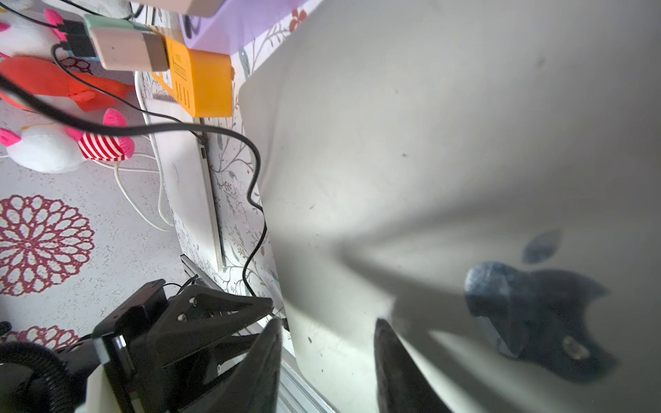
> Checking: how far is the point at (95,337) from my camera right now? In m, please. Round it. Digits only.
0.15
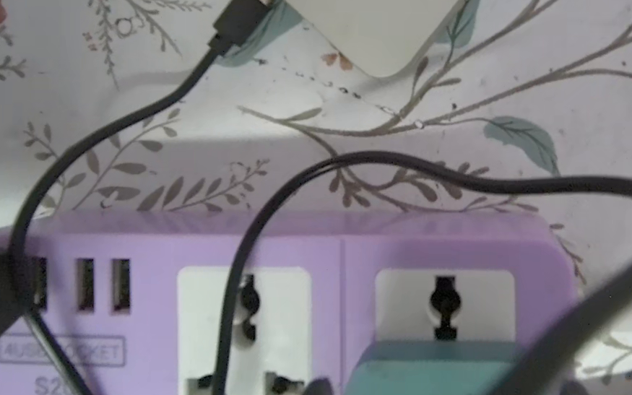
> Checking: how far is the point at (92,71) from my camera right now? In m, please. Round it. Digits only.
0.18
